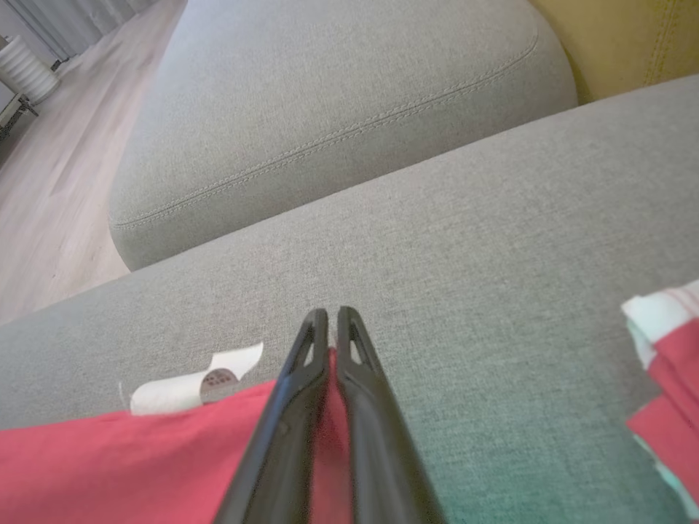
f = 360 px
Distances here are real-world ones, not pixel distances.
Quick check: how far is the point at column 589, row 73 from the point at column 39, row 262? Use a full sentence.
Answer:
Going straight from the point at column 589, row 73 to the point at column 39, row 262 covers 150.9 cm.
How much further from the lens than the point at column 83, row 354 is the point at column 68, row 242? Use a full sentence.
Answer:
Measured from the camera, the point at column 68, row 242 sits behind the point at column 83, row 354 by 91.0 cm.
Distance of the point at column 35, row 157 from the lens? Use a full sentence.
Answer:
Looking through the camera, the point at column 35, row 157 is about 179.7 cm away.
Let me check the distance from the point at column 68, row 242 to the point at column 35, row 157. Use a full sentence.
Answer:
Between the point at column 68, row 242 and the point at column 35, row 157, the distance is 108.3 cm.
